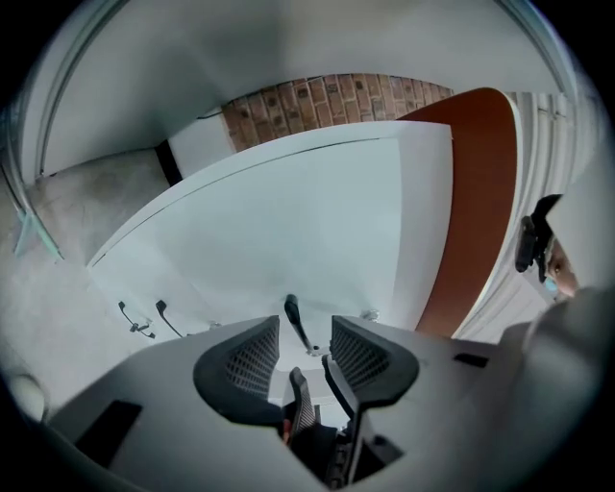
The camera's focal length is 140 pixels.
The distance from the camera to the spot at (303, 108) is 45.2 centimetres.
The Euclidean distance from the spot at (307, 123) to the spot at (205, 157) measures 45.7 centimetres.
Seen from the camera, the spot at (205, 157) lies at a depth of 49.9 centimetres.
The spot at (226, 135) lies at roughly 47.3 centimetres from the camera.
